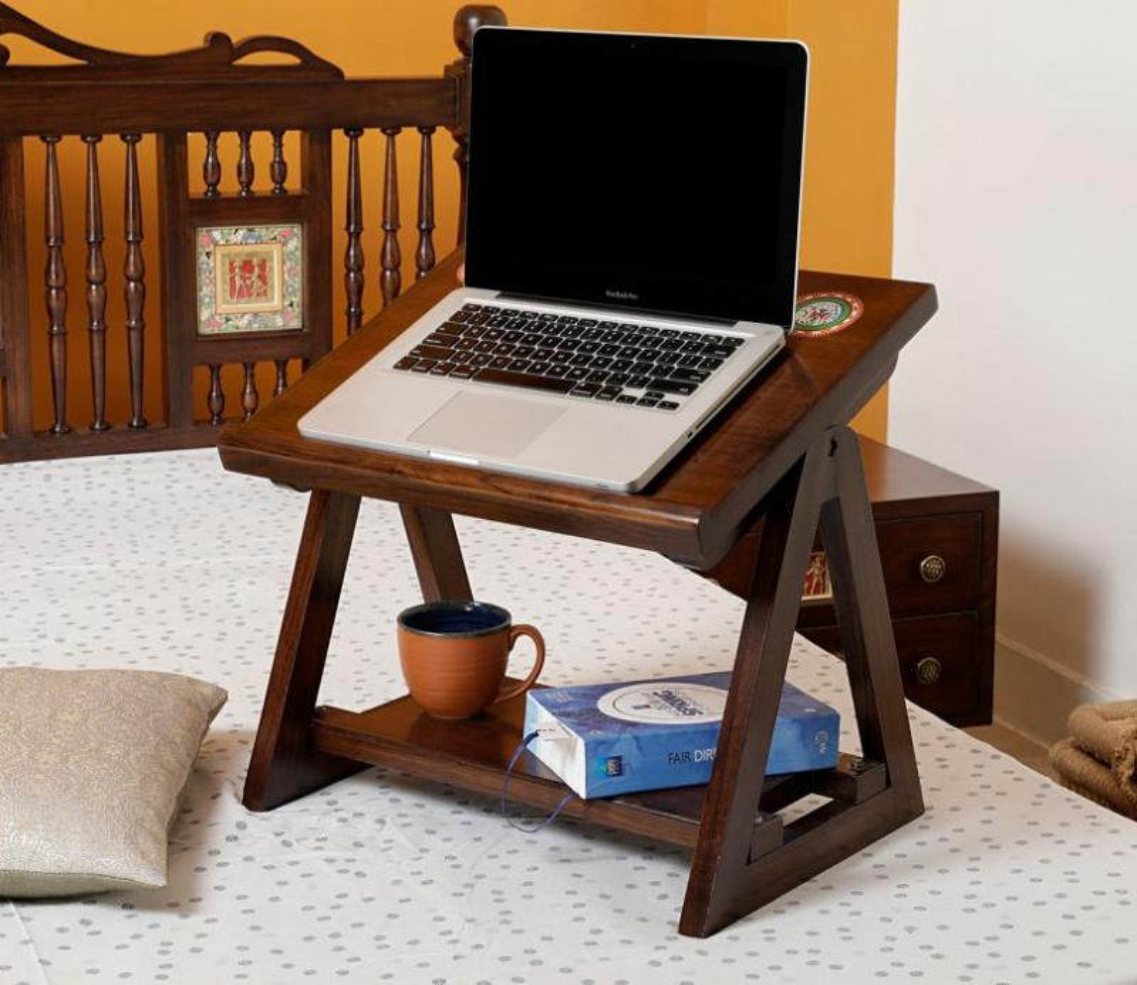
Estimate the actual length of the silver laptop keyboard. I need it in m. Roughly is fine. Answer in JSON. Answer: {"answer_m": 0.3}
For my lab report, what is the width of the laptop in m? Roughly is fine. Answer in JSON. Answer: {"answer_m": 0.3}
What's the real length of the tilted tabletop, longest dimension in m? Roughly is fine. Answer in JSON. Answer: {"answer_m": 0.5}
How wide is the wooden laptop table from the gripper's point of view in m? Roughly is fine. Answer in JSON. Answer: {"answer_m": 0.5}
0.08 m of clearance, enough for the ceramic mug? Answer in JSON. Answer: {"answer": false}
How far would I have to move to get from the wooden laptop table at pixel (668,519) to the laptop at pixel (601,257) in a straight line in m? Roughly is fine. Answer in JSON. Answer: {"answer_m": 0.4}
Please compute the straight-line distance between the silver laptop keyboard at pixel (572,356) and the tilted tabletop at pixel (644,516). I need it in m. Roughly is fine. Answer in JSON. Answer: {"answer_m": 0.3}
